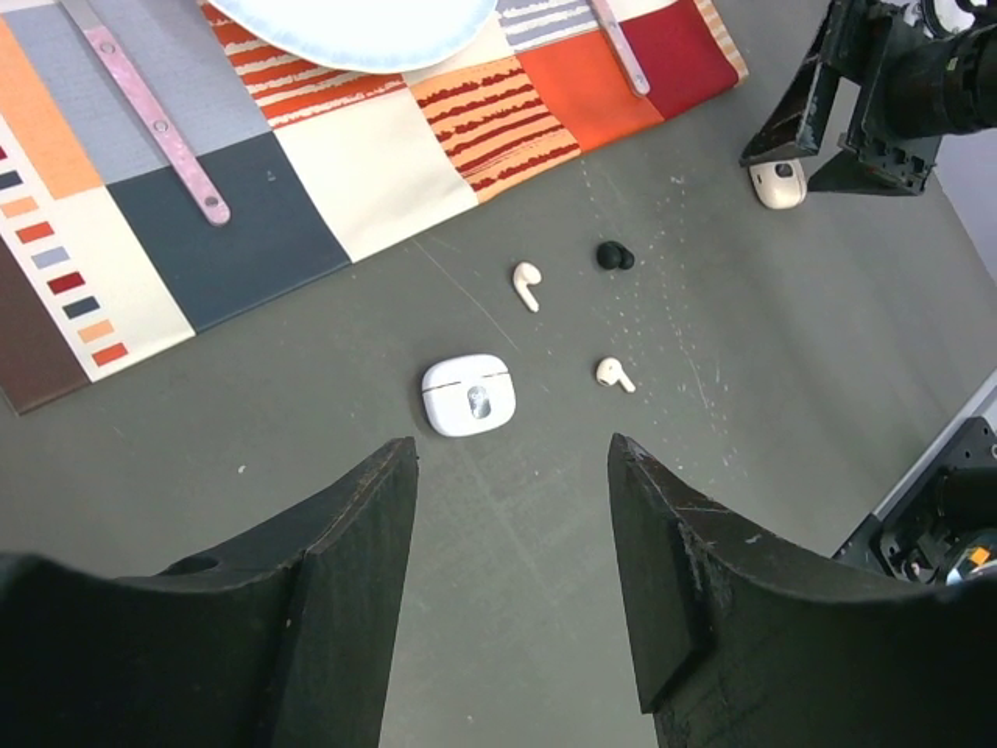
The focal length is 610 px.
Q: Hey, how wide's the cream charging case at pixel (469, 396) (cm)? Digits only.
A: 5.3
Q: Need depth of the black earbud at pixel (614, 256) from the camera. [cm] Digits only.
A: 41.8
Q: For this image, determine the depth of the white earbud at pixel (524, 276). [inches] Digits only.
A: 15.3
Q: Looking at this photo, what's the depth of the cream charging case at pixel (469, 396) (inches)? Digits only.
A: 13.6
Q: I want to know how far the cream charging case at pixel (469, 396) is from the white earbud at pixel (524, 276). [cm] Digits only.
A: 9.2
